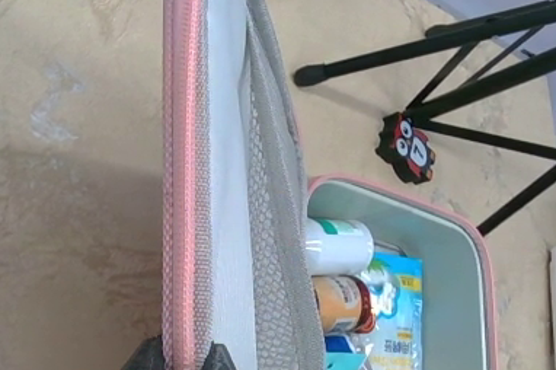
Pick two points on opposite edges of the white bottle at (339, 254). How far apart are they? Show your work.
Real size ≈ 4.1 cm
Endpoints: (339, 220), (339, 274)
Size in pixels = 274 − 220 = 54 px
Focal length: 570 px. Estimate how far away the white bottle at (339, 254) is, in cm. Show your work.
Depth = focal length × real size / size in pixels = 570 × 4.1 / 54 = 43.3 cm
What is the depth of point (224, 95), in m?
0.18
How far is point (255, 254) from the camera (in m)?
0.22
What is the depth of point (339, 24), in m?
0.56
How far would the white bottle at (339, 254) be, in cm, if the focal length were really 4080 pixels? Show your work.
Depth = focal length × real size / size in pixels = 4080 × 4.1 / 54 = 309.8 cm
